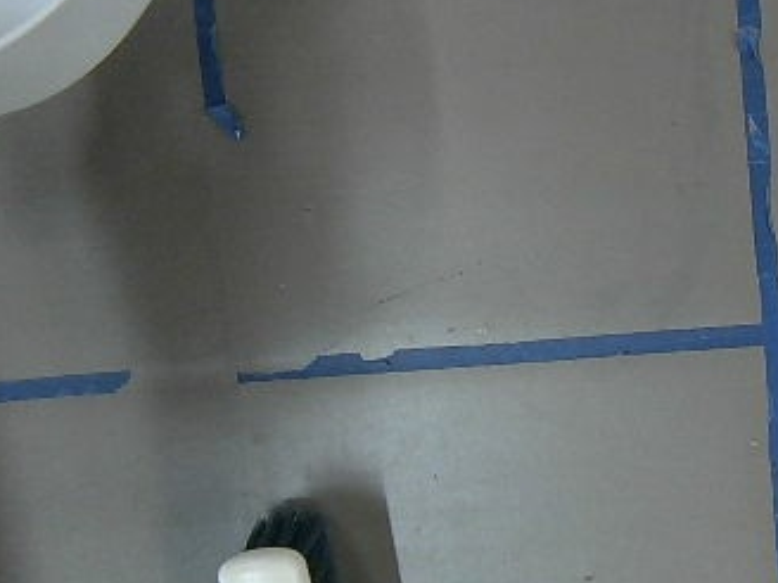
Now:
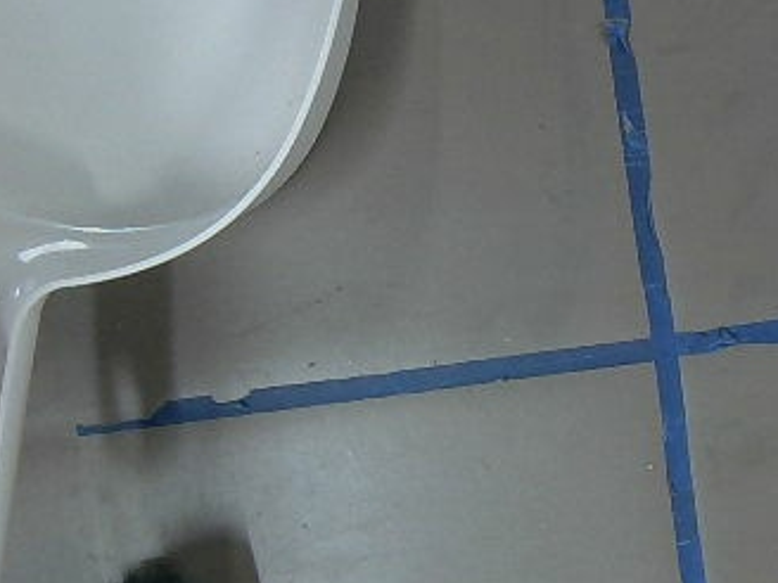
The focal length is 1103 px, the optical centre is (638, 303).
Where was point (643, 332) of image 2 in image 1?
[756, 318]
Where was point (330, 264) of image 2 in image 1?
[473, 239]
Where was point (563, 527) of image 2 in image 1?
[669, 494]
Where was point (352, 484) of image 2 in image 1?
[479, 442]
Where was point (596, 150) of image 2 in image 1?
[722, 147]
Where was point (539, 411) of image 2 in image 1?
[654, 385]
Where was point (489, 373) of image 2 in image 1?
[611, 347]
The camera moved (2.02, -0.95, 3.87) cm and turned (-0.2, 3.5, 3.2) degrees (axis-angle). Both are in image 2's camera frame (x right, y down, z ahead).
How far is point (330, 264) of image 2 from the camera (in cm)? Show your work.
Match in image 1: (473, 239)
Lens distortion: small
With the camera's turn undone = (473, 239) rotated by (0.2, -3.5, -3.2) degrees = (400, 246)
Disparity in x = 400 - 330 = 70 px
Pixels from centre = 400 - 638 = -238 px
Depth = (focal length · move right - pixels from centre · move ahead) / disparity = (1103 · 2.02 - (-238) · 3.87) / 70 = (2228.06 - (-921.06)) / 70 = 3149.12 / 70 = 45.0 cm
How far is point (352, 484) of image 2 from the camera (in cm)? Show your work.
Match in image 1: (479, 442)
Lens distortion: small
With the camera's turn undone = (479, 442) rotated by (0.2, -3.5, -3.2) degrees = (418, 450)
Disparity in x = 418 - 352 = 66 px
Pixels from centre = 418 - 638 = -220 px
Depth = (focal length · move right - pixels from centre · move ahead) / disparity = (1103 · 2.02 - (-220) · 3.87) / 66 = (2228.06 - (-851.4)) / 66 = 3079.46 / 66 = 46.7 cm
